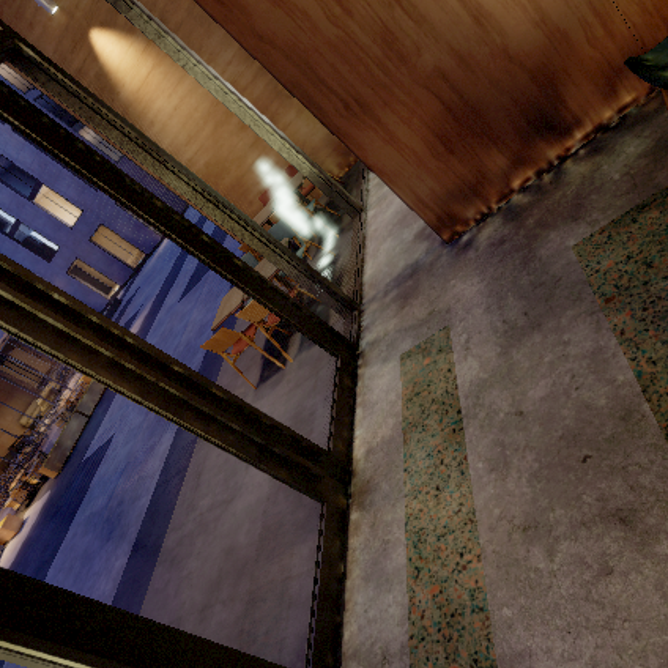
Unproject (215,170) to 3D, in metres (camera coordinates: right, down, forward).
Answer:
(-2.03, -2.78, 8.51)

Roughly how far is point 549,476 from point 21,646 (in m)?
2.40

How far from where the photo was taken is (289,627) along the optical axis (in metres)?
3.35

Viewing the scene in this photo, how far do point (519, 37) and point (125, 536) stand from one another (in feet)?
26.6

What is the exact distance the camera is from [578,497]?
2376 millimetres

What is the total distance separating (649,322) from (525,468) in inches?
38.8

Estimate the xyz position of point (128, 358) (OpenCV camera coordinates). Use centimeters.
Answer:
(-116, 14, 282)

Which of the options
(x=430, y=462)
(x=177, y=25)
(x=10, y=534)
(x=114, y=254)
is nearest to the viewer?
(x=430, y=462)

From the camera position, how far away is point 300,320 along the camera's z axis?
4.34 m

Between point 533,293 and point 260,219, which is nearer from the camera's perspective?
point 533,293

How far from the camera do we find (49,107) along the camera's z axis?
1313 inches

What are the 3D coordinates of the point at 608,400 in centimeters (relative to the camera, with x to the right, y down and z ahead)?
(137, 33, 253)

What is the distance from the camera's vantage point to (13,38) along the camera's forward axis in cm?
359

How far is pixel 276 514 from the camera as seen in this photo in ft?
13.8

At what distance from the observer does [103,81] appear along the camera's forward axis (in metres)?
7.65

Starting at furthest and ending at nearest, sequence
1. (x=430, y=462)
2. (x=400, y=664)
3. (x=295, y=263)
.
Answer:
(x=295, y=263)
(x=430, y=462)
(x=400, y=664)

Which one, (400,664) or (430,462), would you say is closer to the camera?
(400,664)

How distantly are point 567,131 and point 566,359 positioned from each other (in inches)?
77.9

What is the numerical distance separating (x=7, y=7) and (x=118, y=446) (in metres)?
8.33

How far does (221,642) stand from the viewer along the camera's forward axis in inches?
150

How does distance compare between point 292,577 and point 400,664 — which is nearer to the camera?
point 400,664

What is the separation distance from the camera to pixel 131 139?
406cm

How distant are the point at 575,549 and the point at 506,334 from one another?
1438 millimetres
